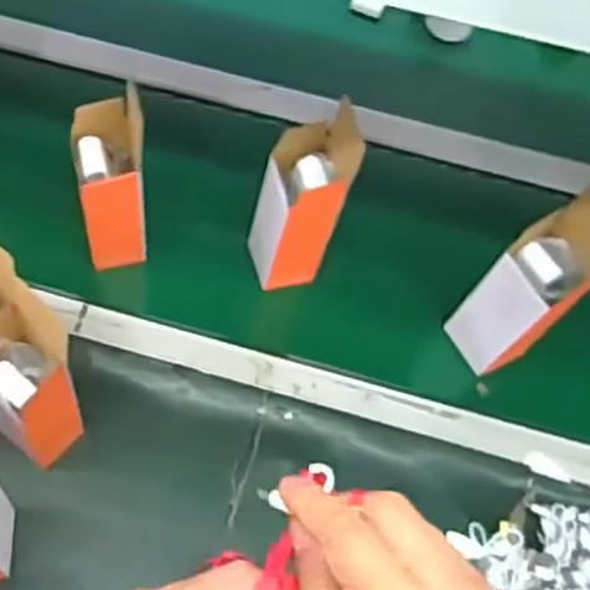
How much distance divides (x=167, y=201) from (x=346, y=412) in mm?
358

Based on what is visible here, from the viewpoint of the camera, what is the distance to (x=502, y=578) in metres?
0.777

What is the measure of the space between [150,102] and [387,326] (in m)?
0.389

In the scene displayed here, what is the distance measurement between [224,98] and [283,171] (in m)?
0.271

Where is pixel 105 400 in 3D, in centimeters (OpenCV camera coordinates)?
(-19.3, 10.7, 80.1)

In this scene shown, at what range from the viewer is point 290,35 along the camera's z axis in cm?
115.6

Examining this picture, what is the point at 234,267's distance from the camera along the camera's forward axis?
3.329 ft

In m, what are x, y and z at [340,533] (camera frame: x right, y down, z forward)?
(0.017, 0.101, 0.350)

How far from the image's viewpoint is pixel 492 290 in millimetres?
784

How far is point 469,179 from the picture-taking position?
38.57 inches

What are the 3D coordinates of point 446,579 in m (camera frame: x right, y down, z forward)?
(0.059, 0.115, 0.340)

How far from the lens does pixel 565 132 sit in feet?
3.851

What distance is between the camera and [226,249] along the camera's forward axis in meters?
1.014

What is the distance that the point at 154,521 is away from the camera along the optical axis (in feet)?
2.600

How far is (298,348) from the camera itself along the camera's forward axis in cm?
100.8

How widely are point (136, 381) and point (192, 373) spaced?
59mm
